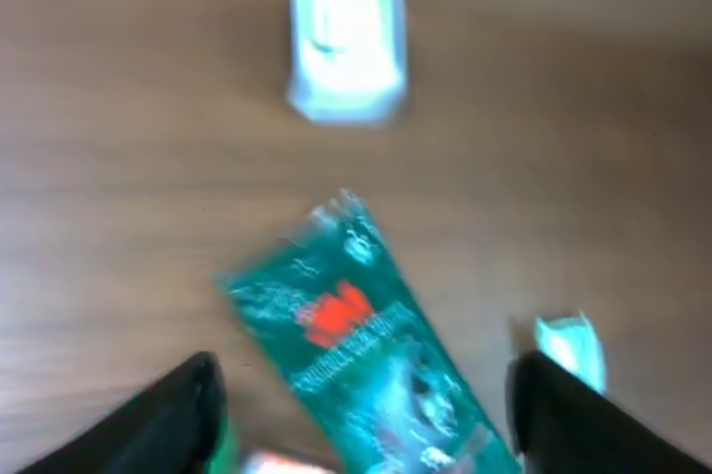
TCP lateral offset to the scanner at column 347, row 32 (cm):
left by 2.3
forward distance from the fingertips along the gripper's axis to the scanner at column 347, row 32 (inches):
14.6
